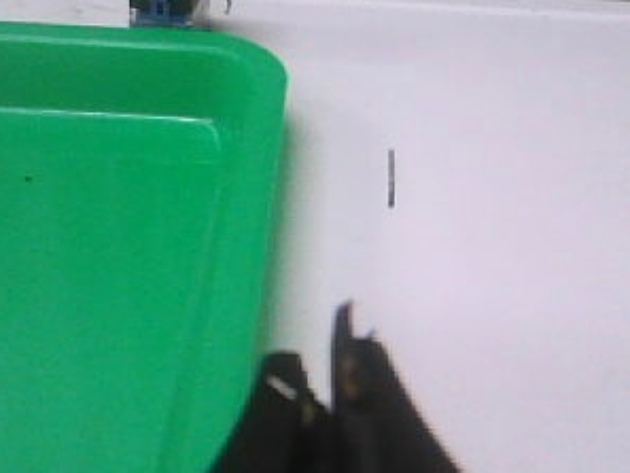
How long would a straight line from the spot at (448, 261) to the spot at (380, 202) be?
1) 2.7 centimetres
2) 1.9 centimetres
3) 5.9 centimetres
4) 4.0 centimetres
4
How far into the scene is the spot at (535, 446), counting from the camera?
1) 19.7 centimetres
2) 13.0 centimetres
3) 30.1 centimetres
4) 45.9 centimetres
3
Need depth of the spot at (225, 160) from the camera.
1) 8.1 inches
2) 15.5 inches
2
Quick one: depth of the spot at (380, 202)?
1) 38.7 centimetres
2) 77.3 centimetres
1
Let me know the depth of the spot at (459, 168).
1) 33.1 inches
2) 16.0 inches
2
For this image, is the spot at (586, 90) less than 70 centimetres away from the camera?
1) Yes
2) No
1
